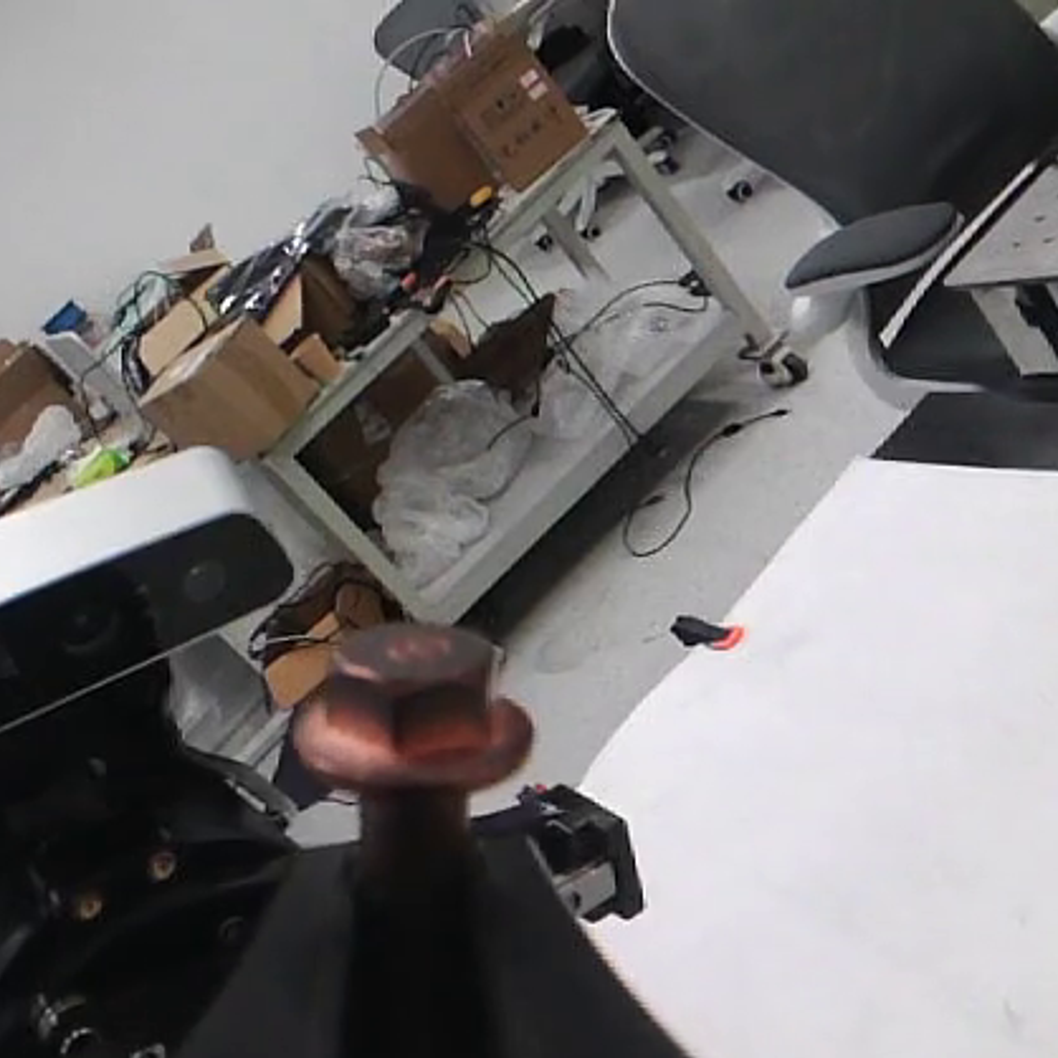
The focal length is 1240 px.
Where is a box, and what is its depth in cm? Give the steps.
Location: (234, 391)
Edges: (187, 356), (273, 441)
Size in pixels = √((273 - 187)² + (441 - 356)²) = 121 px
Actual size ≈ 21.6 cm
Depth = focal length × actual size / size in pixels = 1240 × 21.6 / 121 = 221.4 cm
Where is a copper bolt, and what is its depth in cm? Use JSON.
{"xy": [403, 727], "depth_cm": 9.7}
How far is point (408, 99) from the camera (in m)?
2.439
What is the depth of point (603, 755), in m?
0.805
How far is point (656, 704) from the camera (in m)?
0.804
